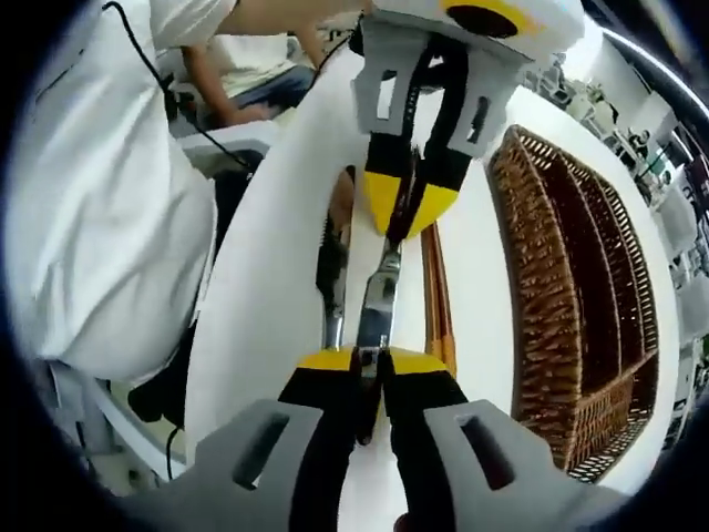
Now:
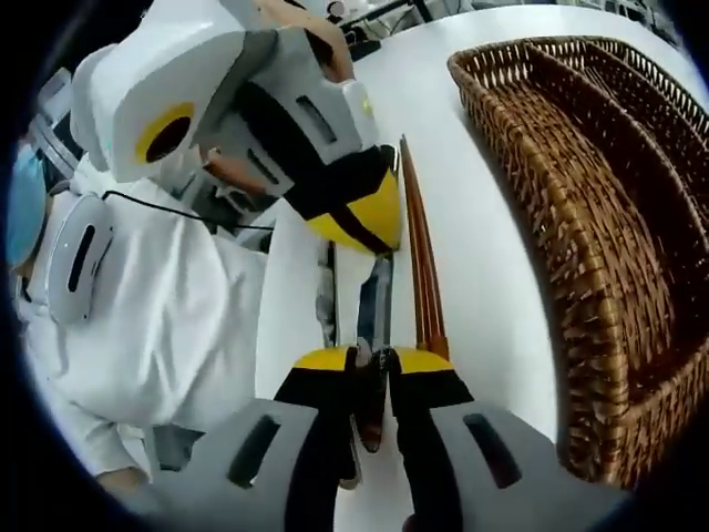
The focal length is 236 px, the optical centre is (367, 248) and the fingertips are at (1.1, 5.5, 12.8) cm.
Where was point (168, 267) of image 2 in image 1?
[112, 142]
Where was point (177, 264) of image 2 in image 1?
[124, 143]
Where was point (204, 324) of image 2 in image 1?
[121, 238]
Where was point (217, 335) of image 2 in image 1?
[137, 257]
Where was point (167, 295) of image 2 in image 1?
[96, 181]
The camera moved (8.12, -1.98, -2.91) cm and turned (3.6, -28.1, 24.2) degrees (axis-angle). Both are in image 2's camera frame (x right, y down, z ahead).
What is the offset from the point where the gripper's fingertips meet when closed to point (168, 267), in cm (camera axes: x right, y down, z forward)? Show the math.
In image 1: (112, 142)
Lens distortion: too large to triangulate
Estimated depth ≈ 20.5 cm
Right of the camera ≈ -23.6 cm
Down from the camera ≈ 2.3 cm
Offset = (right, down, depth) − fingertips = (-23.6, 2.3, 20.5) − (1.1, 5.5, 12.8) = (-24.7, -3.2, 7.7) cm
Would closing now pinch that exact spot? no
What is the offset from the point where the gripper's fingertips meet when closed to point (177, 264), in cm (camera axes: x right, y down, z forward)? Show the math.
In image 1: (124, 143)
Lens distortion: too large to triangulate
Estimated depth ≈ 21.7 cm
Right of the camera ≈ -23.0 cm
Down from the camera ≈ 1.9 cm
Offset = (right, down, depth) − fingertips = (-23.0, 1.9, 21.7) − (1.1, 5.5, 12.8) = (-24.1, -3.6, 8.9) cm
Would closing now pinch that exact spot? no
